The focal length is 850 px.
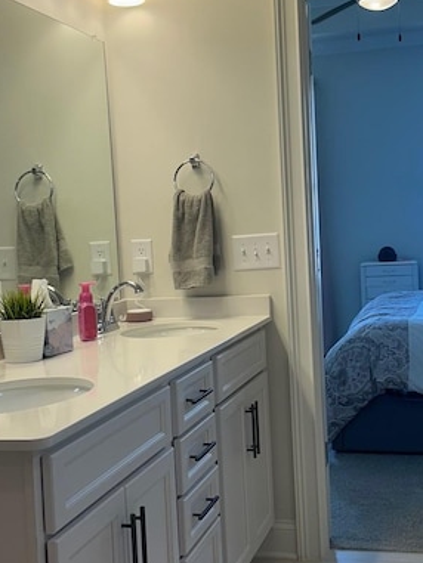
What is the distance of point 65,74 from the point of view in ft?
9.27

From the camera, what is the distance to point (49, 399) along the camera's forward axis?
1.95 metres

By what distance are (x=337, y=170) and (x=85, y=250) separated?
403 centimetres

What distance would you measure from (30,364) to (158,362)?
394 millimetres

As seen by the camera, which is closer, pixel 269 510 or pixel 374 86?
pixel 269 510

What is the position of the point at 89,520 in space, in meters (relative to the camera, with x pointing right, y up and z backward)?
(-0.23, -0.45, -1.60)

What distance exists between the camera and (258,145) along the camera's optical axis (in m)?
2.96

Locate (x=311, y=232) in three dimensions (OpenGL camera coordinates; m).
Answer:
(0.35, 0.17, -2.96)

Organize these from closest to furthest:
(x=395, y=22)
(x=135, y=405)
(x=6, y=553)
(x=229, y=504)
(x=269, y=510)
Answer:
1. (x=6, y=553)
2. (x=135, y=405)
3. (x=229, y=504)
4. (x=269, y=510)
5. (x=395, y=22)

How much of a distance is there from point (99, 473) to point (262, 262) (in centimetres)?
146

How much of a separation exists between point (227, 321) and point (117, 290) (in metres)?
0.40

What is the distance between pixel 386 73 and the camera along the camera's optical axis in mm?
6419

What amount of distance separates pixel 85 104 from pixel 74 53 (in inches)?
6.8

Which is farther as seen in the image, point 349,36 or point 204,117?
point 349,36

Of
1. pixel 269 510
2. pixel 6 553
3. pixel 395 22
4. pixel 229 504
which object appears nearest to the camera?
pixel 6 553

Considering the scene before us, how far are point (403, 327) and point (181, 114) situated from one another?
179 centimetres

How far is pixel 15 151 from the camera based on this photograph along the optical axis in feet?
8.20

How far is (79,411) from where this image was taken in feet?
5.24

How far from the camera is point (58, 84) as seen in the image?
9.07 ft

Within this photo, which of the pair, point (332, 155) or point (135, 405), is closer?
point (135, 405)

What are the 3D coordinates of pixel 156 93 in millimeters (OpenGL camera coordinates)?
(-200, 683, -3063)

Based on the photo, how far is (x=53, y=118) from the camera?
2736mm

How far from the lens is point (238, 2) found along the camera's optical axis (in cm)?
294
